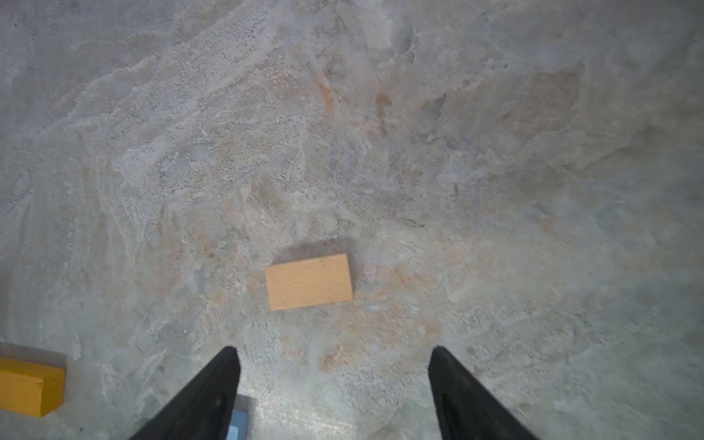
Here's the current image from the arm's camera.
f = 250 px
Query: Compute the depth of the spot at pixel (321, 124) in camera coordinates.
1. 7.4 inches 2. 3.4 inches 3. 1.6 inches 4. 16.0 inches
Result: 1.
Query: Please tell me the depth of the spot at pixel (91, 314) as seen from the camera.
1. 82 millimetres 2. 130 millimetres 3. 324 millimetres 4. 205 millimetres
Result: 4.
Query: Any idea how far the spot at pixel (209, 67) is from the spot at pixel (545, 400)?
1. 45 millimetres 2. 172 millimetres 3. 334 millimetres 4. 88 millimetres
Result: 3.
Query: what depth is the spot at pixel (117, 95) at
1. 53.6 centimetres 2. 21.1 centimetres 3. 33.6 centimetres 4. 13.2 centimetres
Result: 2.
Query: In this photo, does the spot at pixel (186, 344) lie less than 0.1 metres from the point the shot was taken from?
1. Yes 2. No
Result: 2.
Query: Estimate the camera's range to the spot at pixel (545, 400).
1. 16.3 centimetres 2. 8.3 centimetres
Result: 1.
